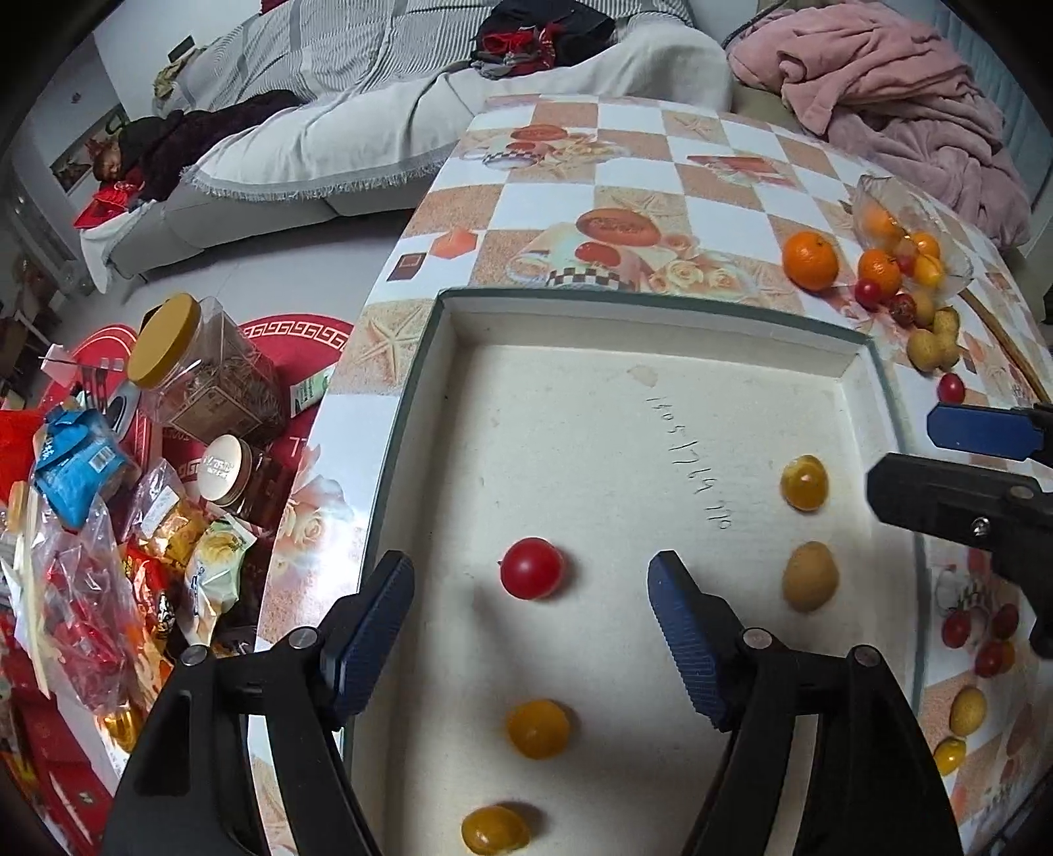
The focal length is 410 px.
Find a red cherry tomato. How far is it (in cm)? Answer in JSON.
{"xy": [532, 568], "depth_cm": 12.8}
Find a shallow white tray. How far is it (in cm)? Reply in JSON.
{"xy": [659, 317], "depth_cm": 16.2}
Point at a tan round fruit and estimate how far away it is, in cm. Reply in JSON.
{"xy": [810, 575], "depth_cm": 11.4}
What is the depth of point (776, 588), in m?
0.132
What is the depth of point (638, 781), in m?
0.108
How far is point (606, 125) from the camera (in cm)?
29.4
